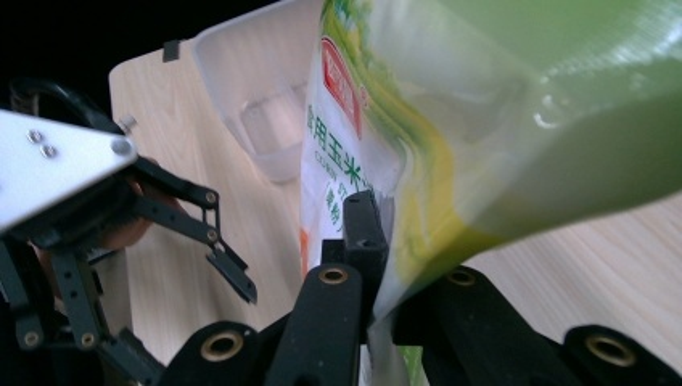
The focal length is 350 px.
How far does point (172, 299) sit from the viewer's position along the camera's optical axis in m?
0.28

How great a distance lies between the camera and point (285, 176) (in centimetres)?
33.0

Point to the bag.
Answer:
(481, 121)

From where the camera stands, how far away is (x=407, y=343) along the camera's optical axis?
0.253 ft

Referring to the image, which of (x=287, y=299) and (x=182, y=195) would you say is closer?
(x=182, y=195)

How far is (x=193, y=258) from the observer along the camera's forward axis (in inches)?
11.95

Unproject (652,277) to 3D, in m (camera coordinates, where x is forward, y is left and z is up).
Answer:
(0.254, -0.227, -0.062)

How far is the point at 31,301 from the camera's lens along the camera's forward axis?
16.7 cm

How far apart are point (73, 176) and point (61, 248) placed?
44mm

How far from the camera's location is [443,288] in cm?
6.8

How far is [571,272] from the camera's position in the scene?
0.26 metres

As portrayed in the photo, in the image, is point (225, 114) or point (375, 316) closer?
point (375, 316)

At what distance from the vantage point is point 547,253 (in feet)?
0.89

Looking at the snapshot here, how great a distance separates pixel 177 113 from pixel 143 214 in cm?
24.8

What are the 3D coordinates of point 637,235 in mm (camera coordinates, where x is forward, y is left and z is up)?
(271, -232, -33)

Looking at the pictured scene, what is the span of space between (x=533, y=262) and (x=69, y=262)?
11.89 inches

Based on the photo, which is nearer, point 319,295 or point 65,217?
point 319,295

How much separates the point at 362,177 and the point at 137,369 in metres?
0.16

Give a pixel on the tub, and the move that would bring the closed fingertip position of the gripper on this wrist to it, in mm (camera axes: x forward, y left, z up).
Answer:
[258,103], offset (288, 103, 109)
